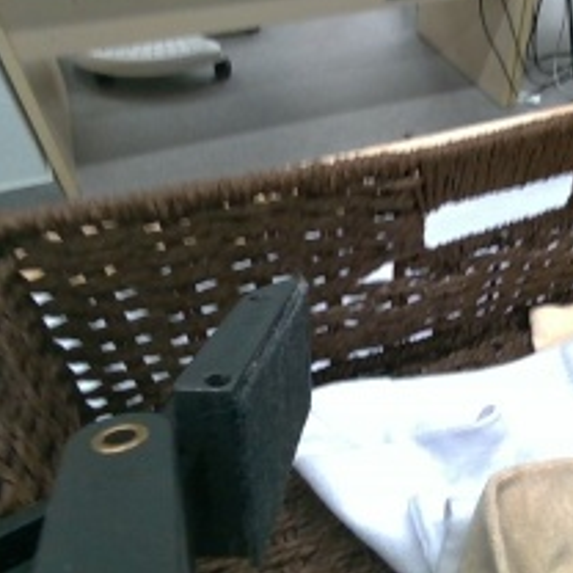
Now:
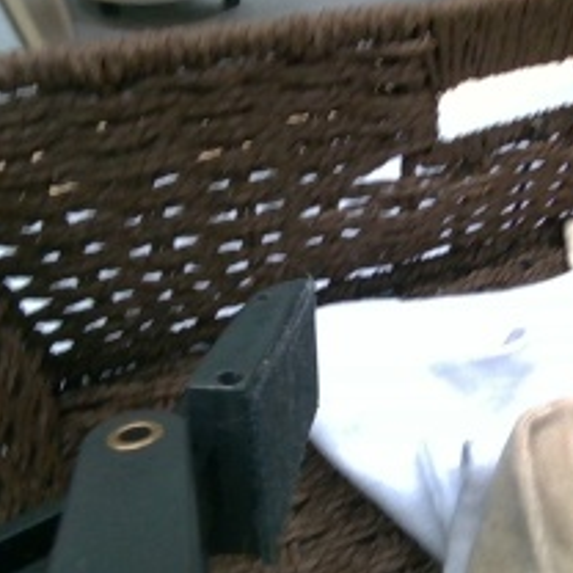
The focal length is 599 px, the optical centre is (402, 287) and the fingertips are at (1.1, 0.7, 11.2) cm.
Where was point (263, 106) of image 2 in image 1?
[286, 228]
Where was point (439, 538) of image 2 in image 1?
out of view
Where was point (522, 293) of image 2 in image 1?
[494, 372]
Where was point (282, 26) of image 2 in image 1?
[306, 172]
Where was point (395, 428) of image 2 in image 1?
[388, 485]
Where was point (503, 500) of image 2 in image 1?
[477, 544]
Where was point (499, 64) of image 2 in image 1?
[473, 191]
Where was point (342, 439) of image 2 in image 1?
[344, 495]
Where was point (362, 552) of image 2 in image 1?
out of view
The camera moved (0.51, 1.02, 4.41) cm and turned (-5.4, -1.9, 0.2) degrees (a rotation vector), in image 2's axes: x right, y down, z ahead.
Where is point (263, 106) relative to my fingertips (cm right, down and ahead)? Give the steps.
Same point in image 1: (286, 228)
Lens distortion: small
Without the rotation = (286, 228) rotated by (5.4, 1.9, -0.2) degrees = (305, 171)
Parallax in y = 171 − 106 = 65 px
Pixels from centre = 171 − 287 = -116 px
Depth = (focal length × move down − pixels from centre × move ahead) / parallax = (599 × 1.02 − (-116) × 4.41) / 65 = (610.98 − (-511.56)) / 65 = 1122.54 / 65 = 17.3 cm
Right of the camera = (x − centre x) × depth / focal length = (263 − 402) × 17.3 / 599 = -4.0 cm
Down from the camera = (y − centre y) × depth / focal length = (106 − 287) × 17.3 / 599 = -5.2 cm
Offset = (right, down, depth) − fingertips = (-4.0, -5.2, 17.3) − (1.1, 0.7, 11.2) = (-5.1, -5.9, 6.1) cm
Between the fingers? no
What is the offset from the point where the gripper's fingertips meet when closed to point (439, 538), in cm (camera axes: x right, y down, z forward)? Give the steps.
Same point in image 1: out of view, so can't triangulate
Estimated depth ≈ 15.4 cm
Right of the camera = (x − centre x) × depth / focal length = (439 − 402) × 15.4 / 599 = 1.0 cm
Down from the camera = (y − centre y) × depth / focal length = (538 − 287) × 15.4 / 599 = 6.5 cm
Offset = (right, down, depth) − fingertips = (1.0, 6.5, 15.4) − (1.1, 0.7, 11.2) = (-0.1, 5.8, 4.2) cm
Between the fingers? no
